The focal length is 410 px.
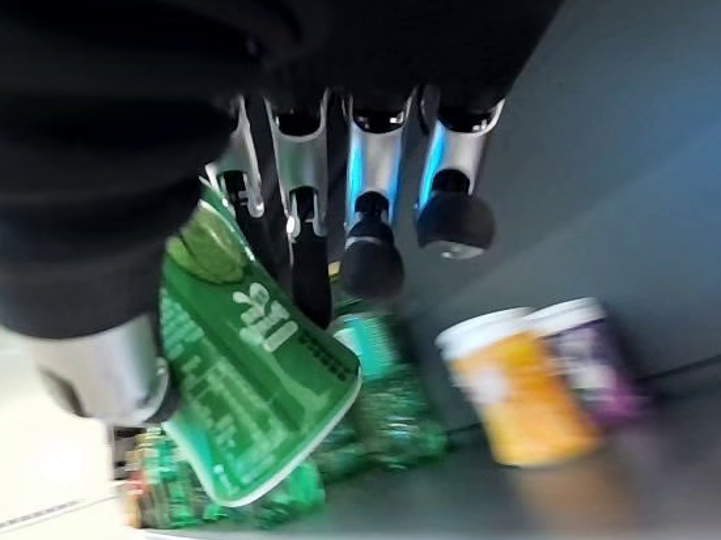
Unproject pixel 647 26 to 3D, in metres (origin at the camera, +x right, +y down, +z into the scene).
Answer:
(0.229, -0.195, 0.356)

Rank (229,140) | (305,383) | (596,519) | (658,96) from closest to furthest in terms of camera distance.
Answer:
1. (229,140)
2. (305,383)
3. (596,519)
4. (658,96)

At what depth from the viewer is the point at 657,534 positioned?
14.0cm

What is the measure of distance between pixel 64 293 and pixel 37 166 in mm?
23

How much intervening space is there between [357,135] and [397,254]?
38mm

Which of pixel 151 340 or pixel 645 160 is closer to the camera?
pixel 151 340

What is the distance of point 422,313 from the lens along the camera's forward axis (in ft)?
1.911

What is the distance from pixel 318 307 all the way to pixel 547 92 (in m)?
0.397

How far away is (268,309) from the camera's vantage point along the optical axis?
0.371 ft

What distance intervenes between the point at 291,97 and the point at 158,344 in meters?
0.058

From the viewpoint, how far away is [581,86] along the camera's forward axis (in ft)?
1.313

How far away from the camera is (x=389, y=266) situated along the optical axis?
130 millimetres

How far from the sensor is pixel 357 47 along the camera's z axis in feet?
0.231

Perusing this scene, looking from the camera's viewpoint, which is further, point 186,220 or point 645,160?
point 645,160

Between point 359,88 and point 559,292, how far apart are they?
401 mm

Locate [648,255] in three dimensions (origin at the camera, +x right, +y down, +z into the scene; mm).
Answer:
(239, -11, 363)

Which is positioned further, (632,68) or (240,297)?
(632,68)

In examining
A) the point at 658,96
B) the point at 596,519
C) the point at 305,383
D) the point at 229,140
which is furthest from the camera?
the point at 658,96

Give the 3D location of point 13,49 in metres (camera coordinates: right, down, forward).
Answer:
(-0.033, -0.021, 0.038)

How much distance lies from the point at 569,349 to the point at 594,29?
282 mm

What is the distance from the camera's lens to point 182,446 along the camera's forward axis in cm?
10.5

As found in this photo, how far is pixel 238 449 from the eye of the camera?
101 mm

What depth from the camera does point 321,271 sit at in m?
0.139
